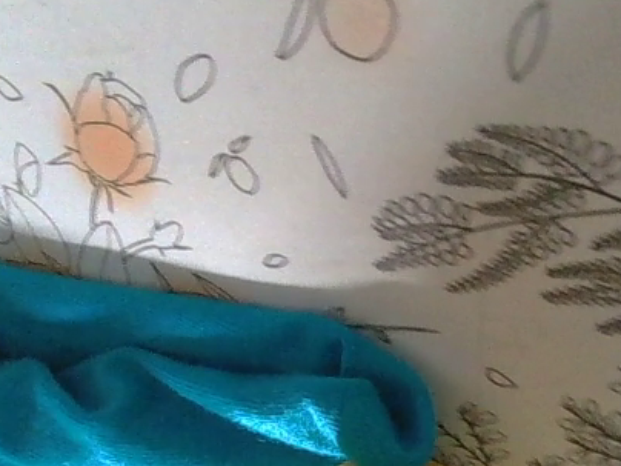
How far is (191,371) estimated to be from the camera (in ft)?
0.333

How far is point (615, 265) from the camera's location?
63mm

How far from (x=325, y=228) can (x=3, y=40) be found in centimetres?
5.9

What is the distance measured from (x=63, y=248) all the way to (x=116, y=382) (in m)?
0.028

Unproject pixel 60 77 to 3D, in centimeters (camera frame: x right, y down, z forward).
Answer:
(-3.7, -2.3, 9.5)

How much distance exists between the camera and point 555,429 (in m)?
0.076

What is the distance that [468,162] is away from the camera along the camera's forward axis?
6.7cm

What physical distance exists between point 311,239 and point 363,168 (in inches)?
0.57

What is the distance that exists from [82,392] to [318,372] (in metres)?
0.045

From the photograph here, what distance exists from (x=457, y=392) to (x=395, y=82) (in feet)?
0.144

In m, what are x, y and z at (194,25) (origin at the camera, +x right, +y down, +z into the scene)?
(-0.014, -0.026, 0.078)

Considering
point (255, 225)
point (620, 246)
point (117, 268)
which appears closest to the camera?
point (620, 246)

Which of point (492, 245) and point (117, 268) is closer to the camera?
point (492, 245)

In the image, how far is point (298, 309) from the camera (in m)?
0.091

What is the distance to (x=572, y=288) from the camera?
2.62 inches

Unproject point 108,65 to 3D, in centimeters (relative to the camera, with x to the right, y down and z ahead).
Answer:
(-2.8, -2.3, 8.9)

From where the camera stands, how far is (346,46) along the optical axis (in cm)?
6.9

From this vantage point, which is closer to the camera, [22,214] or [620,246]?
[620,246]

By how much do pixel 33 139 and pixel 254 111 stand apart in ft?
0.154

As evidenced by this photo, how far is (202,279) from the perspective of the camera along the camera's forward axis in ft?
0.327

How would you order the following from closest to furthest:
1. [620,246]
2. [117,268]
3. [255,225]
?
1. [620,246]
2. [255,225]
3. [117,268]

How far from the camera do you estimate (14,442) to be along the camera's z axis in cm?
11.0

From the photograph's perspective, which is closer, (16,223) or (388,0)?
(388,0)
